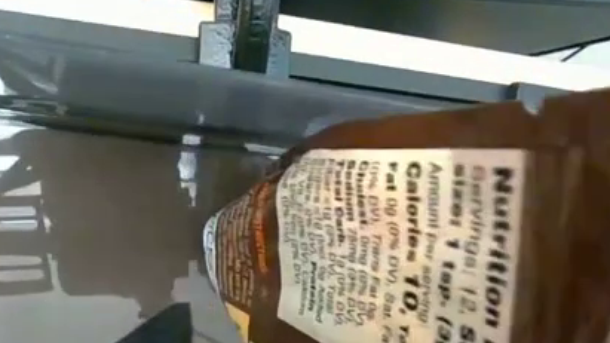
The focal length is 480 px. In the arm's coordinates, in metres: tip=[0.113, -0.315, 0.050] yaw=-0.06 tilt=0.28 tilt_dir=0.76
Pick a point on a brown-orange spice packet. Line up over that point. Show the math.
Brown-orange spice packet: pixel (429, 282)
Spot straight below the gripper: (283, 320)
Error right in the image ≈ 0.003 m
Error up in the image ≈ 0.022 m
Image right, in the arm's axes = (cos(yaw), sin(yaw)) = (cos(-0.06), sin(-0.06)) = (0.998, -0.060)
Image up, in the arm's axes = (-sin(yaw), cos(yaw)) = (0.060, 0.998)
Move = error right × image right + error up × image up = 0.003 × (0.998, -0.060) + 0.022 × (0.060, 0.998) = (0.004, 0.022) m
Target = tip + move = (0.113, -0.315) + (0.004, 0.022) = (0.117, -0.293) m
Length of the move = √(0.004² + 0.022²) = 0.022 m
Already lined up (within 0.02 m)? 0.022 ≥ 0.02, so no
